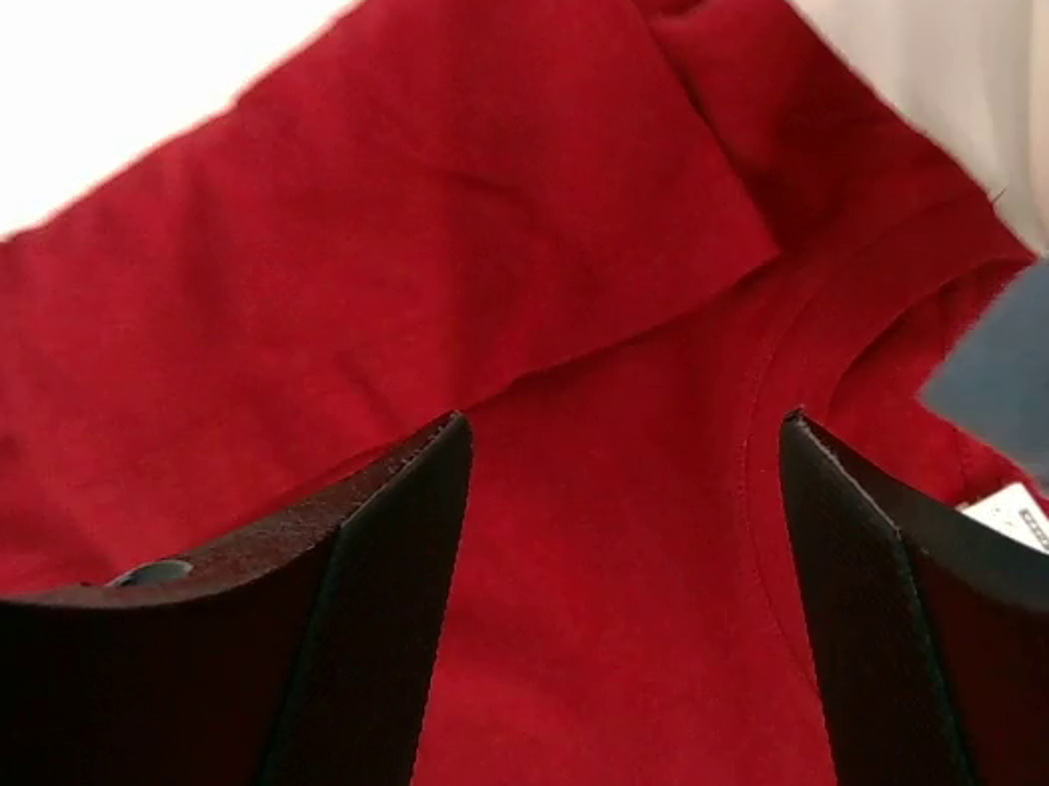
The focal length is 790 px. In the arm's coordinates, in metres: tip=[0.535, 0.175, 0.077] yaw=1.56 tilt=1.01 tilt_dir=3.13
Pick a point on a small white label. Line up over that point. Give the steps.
Small white label: pixel (1009, 511)
Spot straight below the gripper: (632, 426)
Error right in the image ≈ 0.097 m
Error up in the image ≈ -0.023 m
Image right, in the arm's axes = (cos(yaw), sin(yaw)) = (cos(1.56), sin(1.56)) = (0.011, 1.000)
Image up, in the arm's axes = (-sin(yaw), cos(yaw)) = (-1.000, 0.011)
Move = error right × image right + error up × image up = 0.097 × (0.011, 1.000) + (-0.023) × (-1.000, 0.011) = (0.024, 0.097) m
Target = tip + move = (0.535, 0.175) + (0.024, 0.097) = (0.559, 0.272) m
Length of the move = √(0.024² + 0.097²) = 0.100 m
Already lined up (within 0.02 m)? 0.100 ≥ 0.02, so no
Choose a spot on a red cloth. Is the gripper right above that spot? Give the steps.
Red cloth: pixel (569, 191)
Spot straight below the gripper: (632, 426)
Error right in the image ≈ -0.015 m
Error up in the image ≈ 0.058 m
Image right, in the arm's axes = (cos(yaw), sin(yaw)) = (cos(1.56), sin(1.56)) = (0.011, 1.000)
Image up, in the arm's axes = (-sin(yaw), cos(yaw)) = (-1.000, 0.011)
Move = error right × image right + error up × image up = -0.015 × (0.011, 1.000) + 0.058 × (-1.000, 0.011) = (-0.058, -0.014) m
Target = tip + move = (0.535, 0.175) + (-0.058, -0.014) = (0.477, 0.161) m
Length of the move = √((-0.058)² + (-0.014)²) = 0.060 m
Lined up (within 0.02 m)? 0.060 ≥ 0.02, so no
